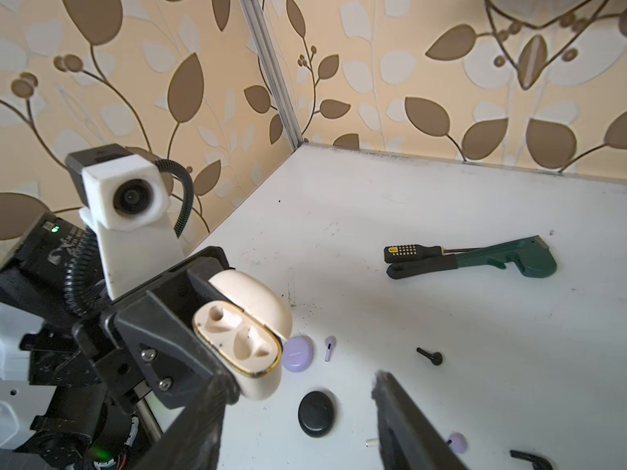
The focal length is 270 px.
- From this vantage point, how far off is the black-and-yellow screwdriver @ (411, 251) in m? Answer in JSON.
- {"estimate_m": 0.452}
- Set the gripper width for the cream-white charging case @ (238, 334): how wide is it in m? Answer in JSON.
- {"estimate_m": 0.040}
